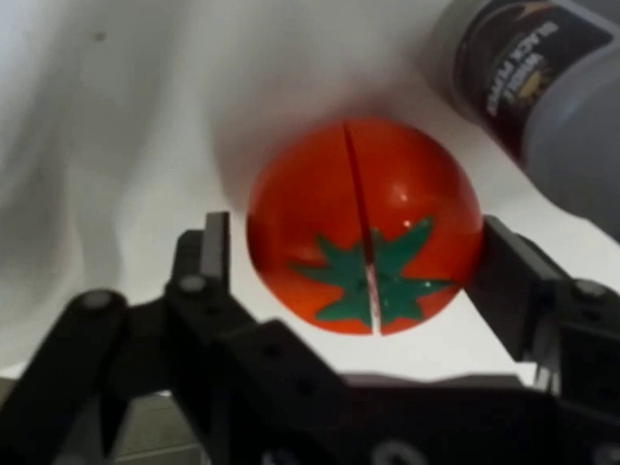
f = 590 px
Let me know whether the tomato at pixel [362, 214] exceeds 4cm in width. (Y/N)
Y

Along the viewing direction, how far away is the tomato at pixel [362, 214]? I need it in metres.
About 0.138m from the camera.

